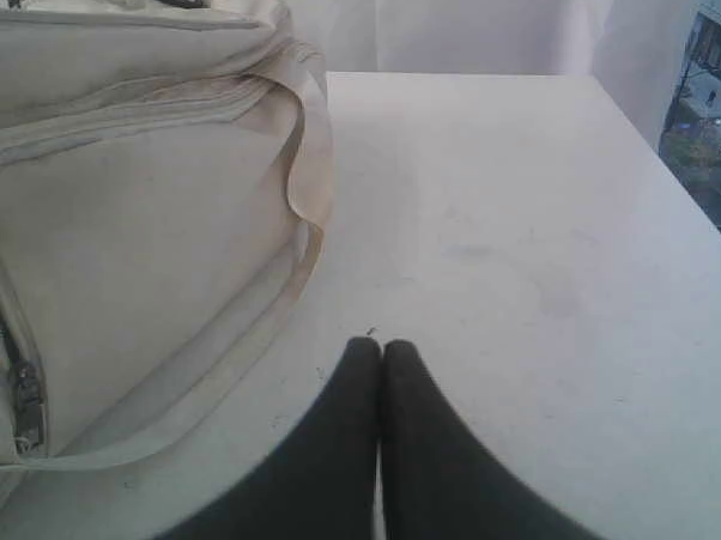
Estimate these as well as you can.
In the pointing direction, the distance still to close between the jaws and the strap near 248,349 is 19.5 centimetres.
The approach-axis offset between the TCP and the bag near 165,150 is 14.3 centimetres.
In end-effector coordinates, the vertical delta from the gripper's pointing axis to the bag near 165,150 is 1.7 centimetres up.
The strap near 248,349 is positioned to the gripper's left.
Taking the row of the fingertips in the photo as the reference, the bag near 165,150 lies above it.
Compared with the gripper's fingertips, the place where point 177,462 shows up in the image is lower.
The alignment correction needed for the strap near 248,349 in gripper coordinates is 7.4 centimetres left and 11.1 centimetres down.
